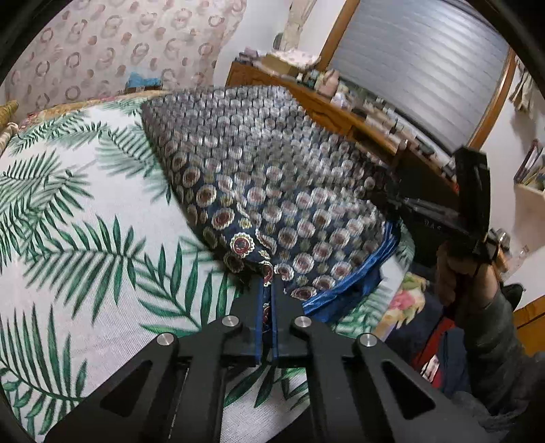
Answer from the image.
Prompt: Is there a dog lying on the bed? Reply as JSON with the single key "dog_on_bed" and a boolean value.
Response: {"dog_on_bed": false}

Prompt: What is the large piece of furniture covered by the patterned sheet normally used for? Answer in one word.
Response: Sleeping

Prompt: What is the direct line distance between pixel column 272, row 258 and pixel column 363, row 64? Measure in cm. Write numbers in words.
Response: one hundred eighty-eight centimetres

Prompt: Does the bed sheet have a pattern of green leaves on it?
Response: Yes, it does.

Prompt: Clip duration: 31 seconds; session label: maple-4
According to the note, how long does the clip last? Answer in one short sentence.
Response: The clip lasts 31 seconds.

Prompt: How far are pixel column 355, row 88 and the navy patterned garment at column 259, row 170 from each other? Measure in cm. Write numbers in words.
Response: one hundred seventy-three centimetres

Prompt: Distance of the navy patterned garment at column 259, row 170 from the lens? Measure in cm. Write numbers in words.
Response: twenty centimetres

